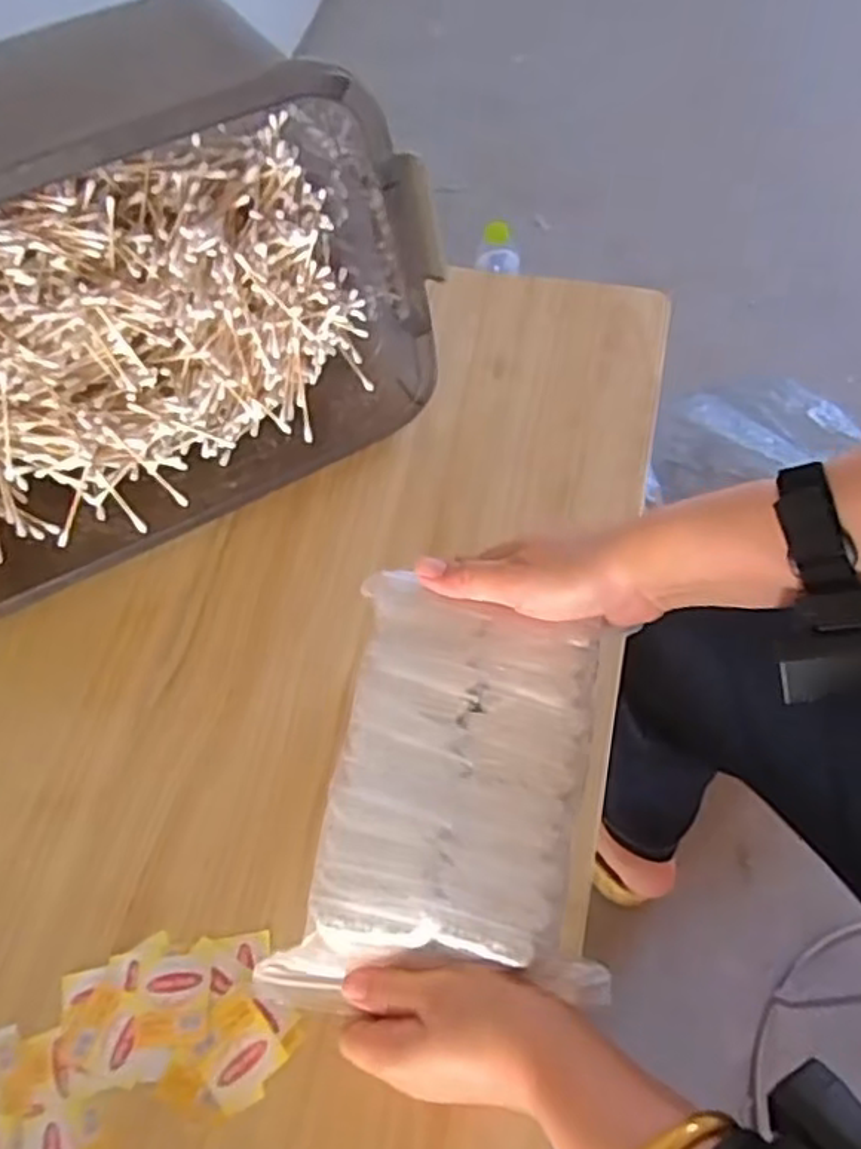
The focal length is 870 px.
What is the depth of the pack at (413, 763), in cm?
44.5
